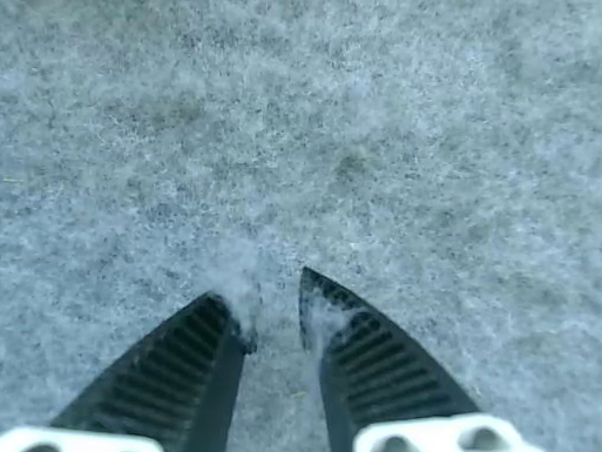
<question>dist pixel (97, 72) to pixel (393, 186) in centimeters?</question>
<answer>8.3 centimeters</answer>
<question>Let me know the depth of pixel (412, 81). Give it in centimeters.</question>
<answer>13.6 centimeters</answer>
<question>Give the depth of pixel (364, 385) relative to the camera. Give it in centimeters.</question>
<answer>9.2 centimeters</answer>
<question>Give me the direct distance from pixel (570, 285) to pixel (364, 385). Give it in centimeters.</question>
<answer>7.0 centimeters</answer>
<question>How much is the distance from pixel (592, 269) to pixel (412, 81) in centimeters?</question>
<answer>6.4 centimeters</answer>
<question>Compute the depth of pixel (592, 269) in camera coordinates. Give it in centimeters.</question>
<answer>13.5 centimeters</answer>
